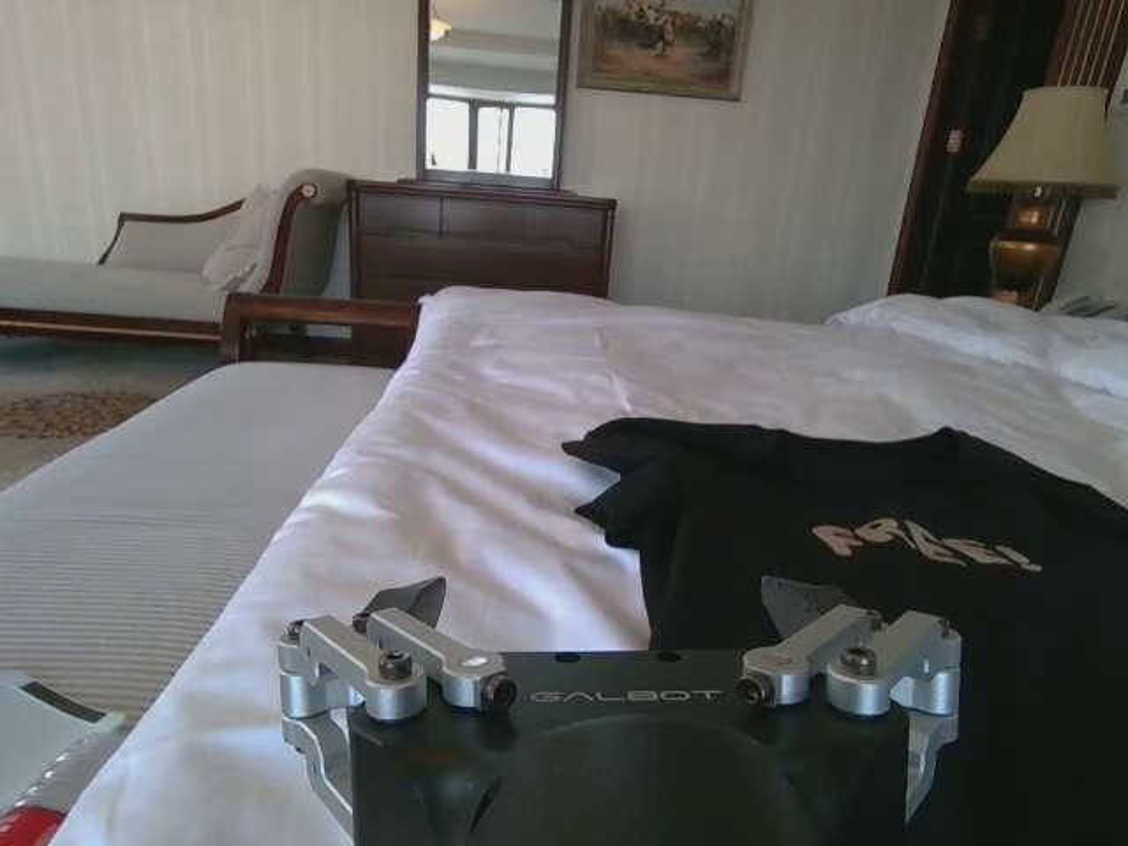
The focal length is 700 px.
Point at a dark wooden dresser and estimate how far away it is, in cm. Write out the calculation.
Pixel: (425, 237)
Endpoints: (351, 241), (610, 241)
Size in the image = 610 - 351 = 259 px
Physical size ≈ 112.7 cm
Depth = focal length * physical size / size in the image = 700 * 112.7 / 259 = 304.6 cm
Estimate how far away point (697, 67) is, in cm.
329.9
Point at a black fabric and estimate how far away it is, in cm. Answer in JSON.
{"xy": [942, 524], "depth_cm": 57.2}
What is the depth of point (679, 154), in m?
3.43
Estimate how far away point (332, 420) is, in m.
1.23
